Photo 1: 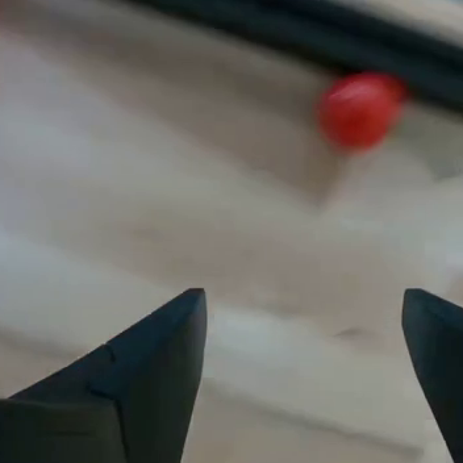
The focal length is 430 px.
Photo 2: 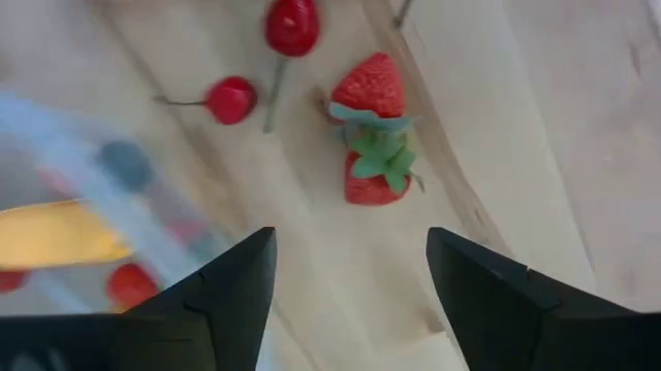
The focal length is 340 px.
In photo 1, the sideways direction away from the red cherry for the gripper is left.
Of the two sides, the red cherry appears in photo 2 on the left.
